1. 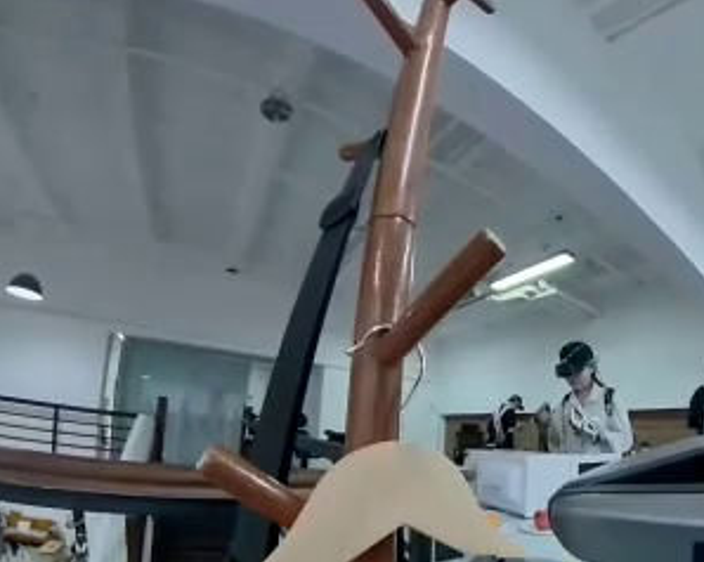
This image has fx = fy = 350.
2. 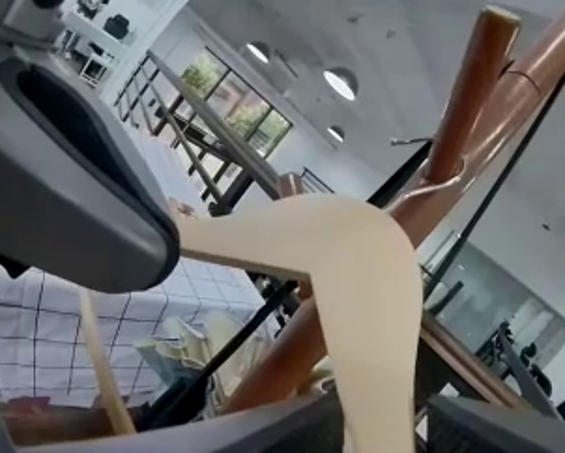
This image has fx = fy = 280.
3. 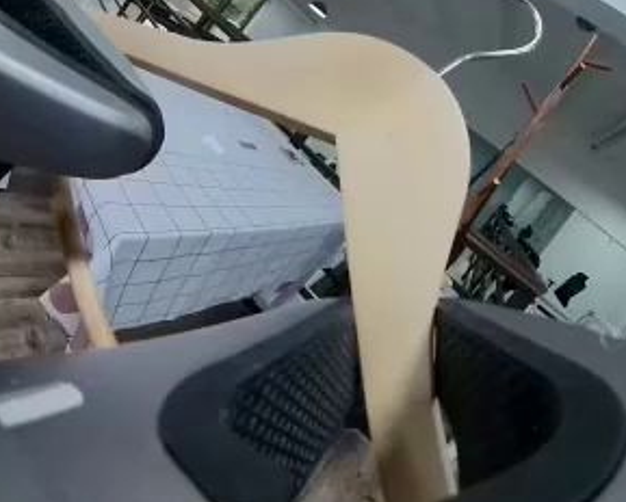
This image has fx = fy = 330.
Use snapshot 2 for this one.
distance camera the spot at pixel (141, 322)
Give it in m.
about 0.48 m
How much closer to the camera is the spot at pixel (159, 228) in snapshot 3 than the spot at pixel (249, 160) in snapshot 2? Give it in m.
0.42 m
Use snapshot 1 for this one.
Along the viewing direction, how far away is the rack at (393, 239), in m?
about 0.24 m
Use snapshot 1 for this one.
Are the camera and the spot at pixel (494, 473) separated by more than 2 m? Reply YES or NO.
NO
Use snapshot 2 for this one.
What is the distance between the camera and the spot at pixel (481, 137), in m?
about 0.14 m
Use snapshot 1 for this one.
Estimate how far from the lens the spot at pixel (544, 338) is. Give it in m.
about 3.59 m
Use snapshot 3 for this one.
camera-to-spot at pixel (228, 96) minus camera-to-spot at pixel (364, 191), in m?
about 0.02 m
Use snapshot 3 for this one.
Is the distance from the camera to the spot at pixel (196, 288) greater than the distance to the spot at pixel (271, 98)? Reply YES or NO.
YES
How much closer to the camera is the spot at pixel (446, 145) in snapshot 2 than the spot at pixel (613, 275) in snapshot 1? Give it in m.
2.94 m
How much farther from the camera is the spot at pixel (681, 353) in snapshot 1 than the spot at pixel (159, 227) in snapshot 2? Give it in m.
2.09 m
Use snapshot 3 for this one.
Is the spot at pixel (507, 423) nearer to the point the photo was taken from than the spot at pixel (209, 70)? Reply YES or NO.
YES
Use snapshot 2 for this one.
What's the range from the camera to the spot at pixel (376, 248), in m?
about 0.10 m
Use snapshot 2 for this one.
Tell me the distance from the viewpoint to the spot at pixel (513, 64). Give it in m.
about 0.14 m
